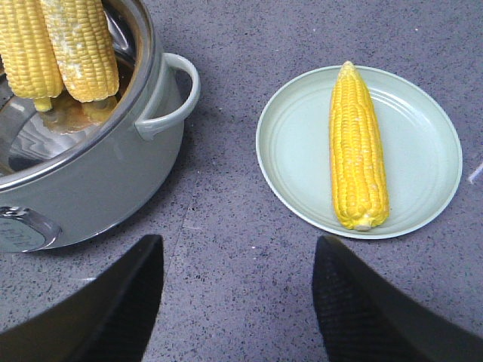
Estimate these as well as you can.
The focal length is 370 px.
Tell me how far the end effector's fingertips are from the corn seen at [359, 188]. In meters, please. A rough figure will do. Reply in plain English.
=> Around 0.22 m, I'd say.
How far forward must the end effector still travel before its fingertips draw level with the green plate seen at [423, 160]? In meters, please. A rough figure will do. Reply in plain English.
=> Estimated 0.25 m.
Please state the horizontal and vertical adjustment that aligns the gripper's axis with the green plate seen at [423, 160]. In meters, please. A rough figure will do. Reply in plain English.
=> It's 0.18 m right and 0.06 m down.
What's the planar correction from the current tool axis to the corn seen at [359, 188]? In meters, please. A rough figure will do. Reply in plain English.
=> The gripper should go 0.10 m right and 0.06 m down.
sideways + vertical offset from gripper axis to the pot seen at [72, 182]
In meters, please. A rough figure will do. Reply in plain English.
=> The sideways and vertical offset from the gripper's axis to the pot seen at [72, 182] is 0.12 m left and 0.03 m down.
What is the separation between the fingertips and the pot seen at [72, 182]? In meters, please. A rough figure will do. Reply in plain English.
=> 0.19 m from the fingertips.
